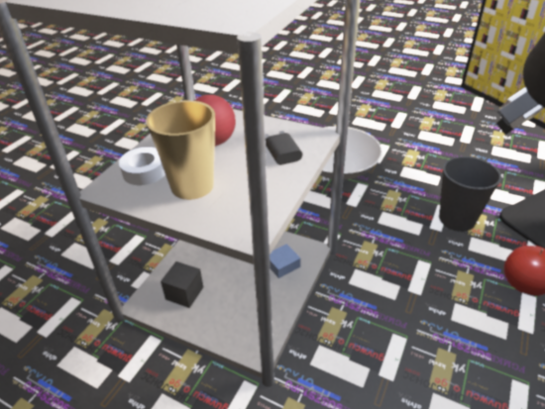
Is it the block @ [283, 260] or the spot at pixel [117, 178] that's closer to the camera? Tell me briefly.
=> Looks like the spot at pixel [117, 178].
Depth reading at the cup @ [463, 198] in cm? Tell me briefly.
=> Looks like 75.9 cm.
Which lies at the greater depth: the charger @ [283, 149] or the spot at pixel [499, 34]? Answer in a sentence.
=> The spot at pixel [499, 34] is further.
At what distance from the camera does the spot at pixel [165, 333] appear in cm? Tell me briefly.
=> 65.6 cm or so.
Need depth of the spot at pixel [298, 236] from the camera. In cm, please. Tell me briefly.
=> Estimated at 79.5 cm.
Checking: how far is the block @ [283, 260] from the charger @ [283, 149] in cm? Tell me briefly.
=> About 21.8 cm, straight-line.
